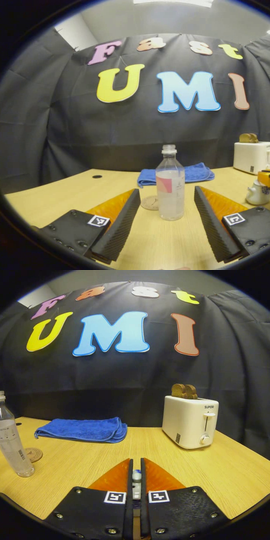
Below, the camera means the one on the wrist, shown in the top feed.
[request] I want to know how far pixel <122, 92> is from the camera. Use m. Tell me briefly.
[reply] It's about 0.738 meters away.
[request] the depth at the round coaster at <151, 203>? Use m. Tell me briefly.
[reply] Its depth is about 0.318 meters.
[request] Compared with pixel <230, 62>, is the white teapot at <257, 191> closer to the camera? Write 1 for yes and 0 for no.
[reply] 1
[request] Judging from the image, how far is the round coaster at <151, 203> from the white teapot at <257, 191>? Use m. Tell me briefly.
[reply] Close to 0.316 meters.
[request] depth from camera for pixel <138, 217>
Use m. Tell me briefly.
[reply] The depth is 0.251 meters.
[request] Pixel <227, 62> is how far from the camera? Use m. Tell me briefly.
[reply] It's about 0.554 meters away.
[request] Which is nearer in depth, pixel <97, 86> or pixel <207, 123>? Tell me briefly.
[reply] Pixel <207, 123>, by the look of it.
[request] How far off is pixel <207, 123> from pixel <227, 62>? Use m. Tell me briefly.
[reply] Straight line: 0.649 meters.
